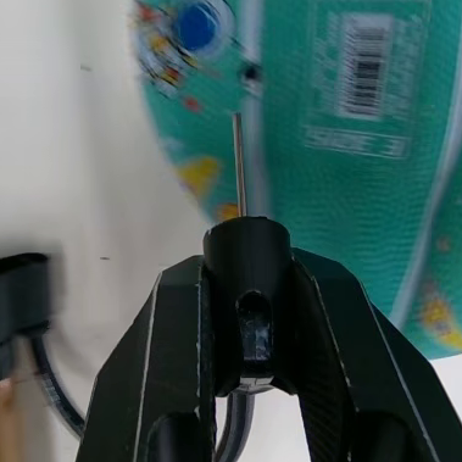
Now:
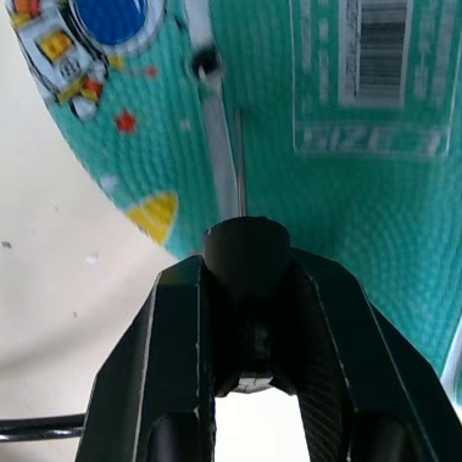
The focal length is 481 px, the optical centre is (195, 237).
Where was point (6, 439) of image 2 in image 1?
hidden
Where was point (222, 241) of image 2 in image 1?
on the gripper
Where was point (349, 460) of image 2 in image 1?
on the gripper
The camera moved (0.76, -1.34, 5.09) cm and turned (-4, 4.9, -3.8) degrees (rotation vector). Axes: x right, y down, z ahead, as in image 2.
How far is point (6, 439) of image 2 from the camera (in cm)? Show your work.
Same point in image 1: hidden, so can't triangulate
Depth by eye ≈ 16.9 cm
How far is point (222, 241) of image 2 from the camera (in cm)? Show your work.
Same point in image 1: it moves with the camera, so can't triangulate
Depth by eye ≈ 8.9 cm
